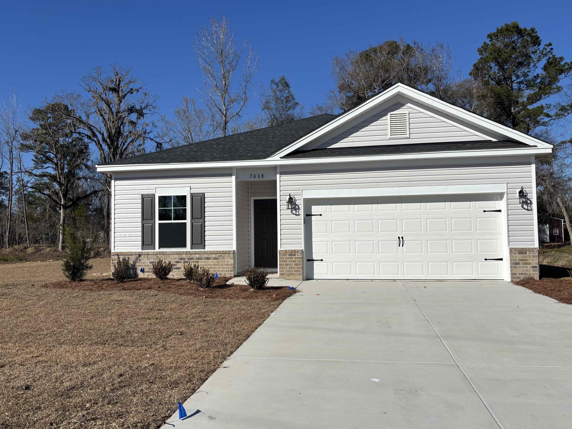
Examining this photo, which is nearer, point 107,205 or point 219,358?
point 219,358

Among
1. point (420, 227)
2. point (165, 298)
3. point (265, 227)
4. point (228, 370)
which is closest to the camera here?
point (228, 370)

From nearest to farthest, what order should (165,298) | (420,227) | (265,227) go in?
(165,298) → (420,227) → (265,227)

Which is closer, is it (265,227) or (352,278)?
(352,278)

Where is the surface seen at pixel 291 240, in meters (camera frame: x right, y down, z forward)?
(0.14, 0.66, 11.05)

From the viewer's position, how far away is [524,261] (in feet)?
33.1

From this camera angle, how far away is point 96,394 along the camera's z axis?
3764 mm

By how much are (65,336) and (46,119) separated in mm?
26614

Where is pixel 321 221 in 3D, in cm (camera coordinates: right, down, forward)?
(92, 17, 1111)

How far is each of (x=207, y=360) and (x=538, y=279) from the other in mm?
8625

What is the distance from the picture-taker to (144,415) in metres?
3.37

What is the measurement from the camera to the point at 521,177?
10.2 meters

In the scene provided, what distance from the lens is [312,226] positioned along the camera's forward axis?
1116cm

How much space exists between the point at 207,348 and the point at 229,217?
6946 millimetres

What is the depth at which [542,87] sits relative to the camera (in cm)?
2519

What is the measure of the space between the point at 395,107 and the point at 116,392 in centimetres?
955

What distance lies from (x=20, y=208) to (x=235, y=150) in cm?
2968

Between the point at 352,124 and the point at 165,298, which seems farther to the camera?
the point at 352,124

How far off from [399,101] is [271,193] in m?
4.57

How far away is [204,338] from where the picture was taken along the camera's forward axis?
5.64 meters

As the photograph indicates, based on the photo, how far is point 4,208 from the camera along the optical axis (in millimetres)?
33305

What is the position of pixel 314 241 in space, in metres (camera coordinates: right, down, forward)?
(0.73, 0.70, 11.12)

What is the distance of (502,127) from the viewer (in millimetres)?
10414
